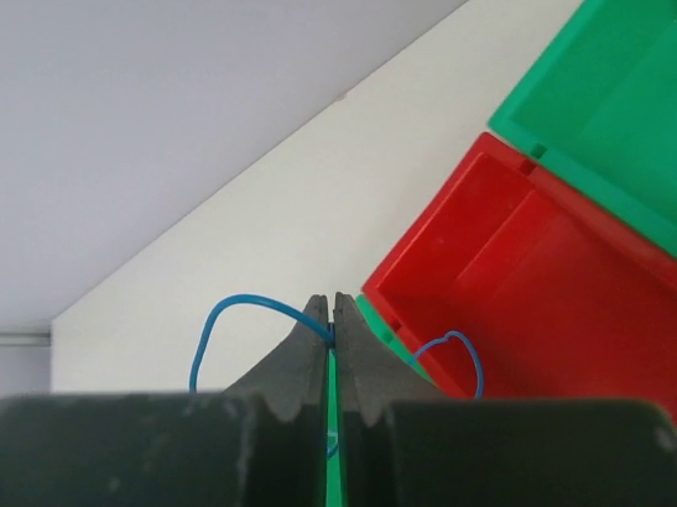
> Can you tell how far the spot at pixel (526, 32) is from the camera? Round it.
The spot at pixel (526, 32) sits about 33cm away.
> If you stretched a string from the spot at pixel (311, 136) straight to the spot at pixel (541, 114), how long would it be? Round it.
It's about 24cm.
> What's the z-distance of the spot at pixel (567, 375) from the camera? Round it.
Somewhere near 29cm.
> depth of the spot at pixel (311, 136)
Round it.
Depth: 46cm.
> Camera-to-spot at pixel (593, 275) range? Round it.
The camera is 28cm from the spot at pixel (593, 275).
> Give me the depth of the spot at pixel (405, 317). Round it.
About 28cm from the camera.
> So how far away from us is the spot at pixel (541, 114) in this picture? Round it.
Around 26cm.
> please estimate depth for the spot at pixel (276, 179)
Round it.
Approximately 49cm.
